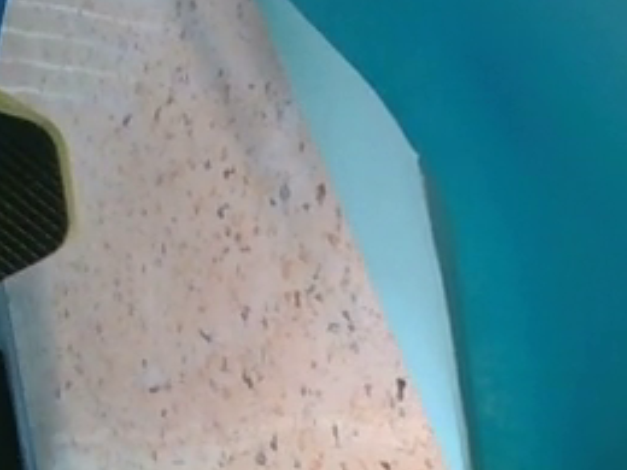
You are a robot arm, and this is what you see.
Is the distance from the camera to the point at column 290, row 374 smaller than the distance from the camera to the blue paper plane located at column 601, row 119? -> Nope.
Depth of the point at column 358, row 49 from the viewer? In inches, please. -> 5.9
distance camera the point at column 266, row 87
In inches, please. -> 7.5
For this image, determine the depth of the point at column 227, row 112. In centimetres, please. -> 20.7
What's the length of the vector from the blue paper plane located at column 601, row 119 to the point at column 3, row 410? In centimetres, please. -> 32.4
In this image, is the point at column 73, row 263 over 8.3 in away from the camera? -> Yep.
